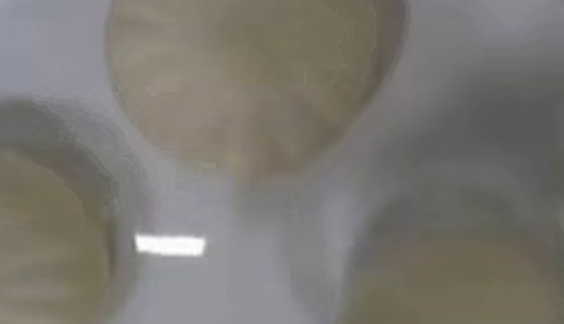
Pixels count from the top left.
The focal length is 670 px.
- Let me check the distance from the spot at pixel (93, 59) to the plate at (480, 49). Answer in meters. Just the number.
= 0.125
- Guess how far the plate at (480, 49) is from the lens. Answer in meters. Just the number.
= 0.216
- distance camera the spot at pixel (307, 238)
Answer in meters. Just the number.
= 0.236
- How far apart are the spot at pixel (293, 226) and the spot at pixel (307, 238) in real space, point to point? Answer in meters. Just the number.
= 0.006
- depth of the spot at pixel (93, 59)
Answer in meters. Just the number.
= 0.234
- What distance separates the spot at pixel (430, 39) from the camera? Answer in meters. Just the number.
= 0.220
